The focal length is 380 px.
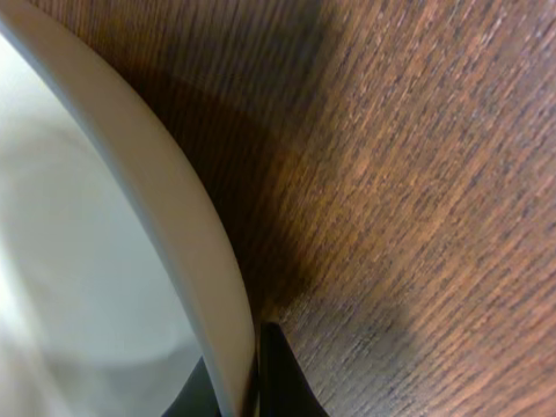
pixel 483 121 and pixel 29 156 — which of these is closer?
pixel 483 121

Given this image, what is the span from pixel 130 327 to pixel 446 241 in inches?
3.78

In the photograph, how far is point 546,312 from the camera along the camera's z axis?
78 mm

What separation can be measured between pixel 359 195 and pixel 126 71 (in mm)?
71

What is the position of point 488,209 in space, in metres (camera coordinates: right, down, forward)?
(0.040, 0.000, 0.076)

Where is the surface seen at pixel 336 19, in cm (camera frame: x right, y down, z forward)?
(1.1, -3.8, 7.6)

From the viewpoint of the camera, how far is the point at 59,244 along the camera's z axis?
0.12 m

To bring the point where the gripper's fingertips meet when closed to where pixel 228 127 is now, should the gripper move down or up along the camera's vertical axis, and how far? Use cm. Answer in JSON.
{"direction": "up", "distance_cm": 5.5}

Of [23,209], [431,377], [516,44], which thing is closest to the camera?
[516,44]

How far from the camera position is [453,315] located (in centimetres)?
8.5

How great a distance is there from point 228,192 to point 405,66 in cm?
5.0

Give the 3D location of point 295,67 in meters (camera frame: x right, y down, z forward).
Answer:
(0.004, -0.030, 0.082)

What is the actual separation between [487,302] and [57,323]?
0.13m

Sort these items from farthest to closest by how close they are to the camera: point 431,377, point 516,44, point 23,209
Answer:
point 23,209, point 431,377, point 516,44

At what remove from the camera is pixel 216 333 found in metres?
0.07

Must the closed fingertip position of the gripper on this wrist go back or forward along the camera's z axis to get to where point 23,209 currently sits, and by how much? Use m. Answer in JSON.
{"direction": "forward", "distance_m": 0.023}

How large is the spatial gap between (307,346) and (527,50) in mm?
81

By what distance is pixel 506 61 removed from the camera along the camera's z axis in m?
0.07

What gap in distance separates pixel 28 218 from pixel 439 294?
0.408ft

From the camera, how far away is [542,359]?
81 mm

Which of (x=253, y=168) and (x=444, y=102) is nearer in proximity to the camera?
(x=444, y=102)

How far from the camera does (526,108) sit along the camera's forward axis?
69 millimetres

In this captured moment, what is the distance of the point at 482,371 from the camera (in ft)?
0.28

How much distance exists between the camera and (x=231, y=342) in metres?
0.07

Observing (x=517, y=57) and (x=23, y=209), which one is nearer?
(x=517, y=57)

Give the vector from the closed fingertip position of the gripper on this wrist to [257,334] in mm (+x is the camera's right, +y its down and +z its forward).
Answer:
(4, 2, 14)

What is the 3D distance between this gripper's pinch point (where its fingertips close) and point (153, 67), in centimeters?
7.5
